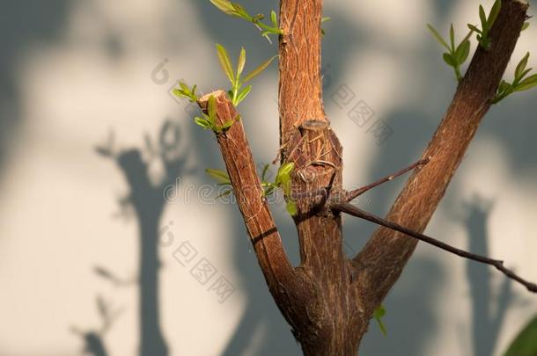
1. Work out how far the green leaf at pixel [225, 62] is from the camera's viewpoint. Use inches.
Approximately 35.7 inches
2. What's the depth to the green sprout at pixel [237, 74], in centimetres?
Approximately 90.2 centimetres
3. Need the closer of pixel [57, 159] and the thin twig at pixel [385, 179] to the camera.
The thin twig at pixel [385, 179]
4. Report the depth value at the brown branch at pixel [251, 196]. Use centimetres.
Approximately 89.4 centimetres
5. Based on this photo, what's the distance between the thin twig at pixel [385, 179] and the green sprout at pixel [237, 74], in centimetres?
Approximately 13.8 centimetres
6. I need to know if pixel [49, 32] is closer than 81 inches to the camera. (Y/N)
Y
